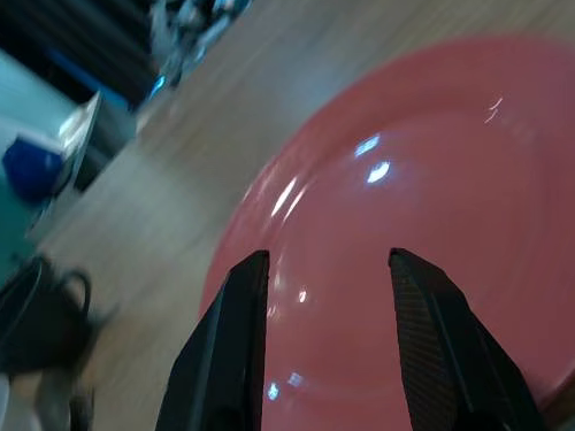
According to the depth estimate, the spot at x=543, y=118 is 17.9cm from the camera.
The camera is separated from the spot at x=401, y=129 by 24.1cm.
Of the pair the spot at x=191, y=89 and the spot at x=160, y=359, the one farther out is the spot at x=191, y=89.
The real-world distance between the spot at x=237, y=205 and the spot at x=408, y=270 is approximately 24.2cm.
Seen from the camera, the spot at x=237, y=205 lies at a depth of 32.8cm.
